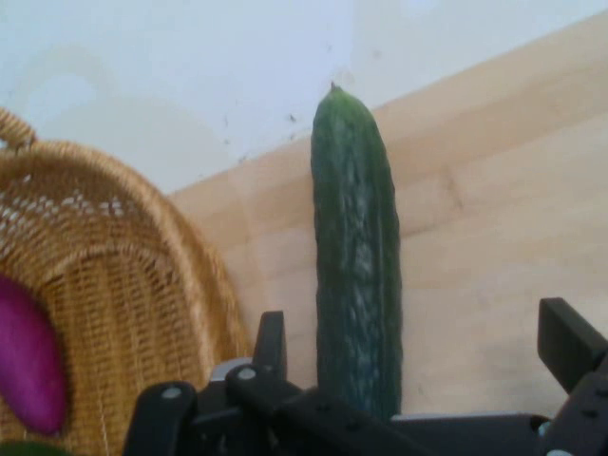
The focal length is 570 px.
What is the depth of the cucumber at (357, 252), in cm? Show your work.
Physical size ~ 3.8 cm
Edges: (316, 254), (399, 252)
Size in pixels = sqrt((399 - 316)**2 + (254 - 252)**2) = 83 px
Depth = focal length * physical size / size in pixels = 570 * 3.8 / 83 = 26.1 cm
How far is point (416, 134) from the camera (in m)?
0.30
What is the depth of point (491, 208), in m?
0.28
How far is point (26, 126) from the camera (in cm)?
29.2
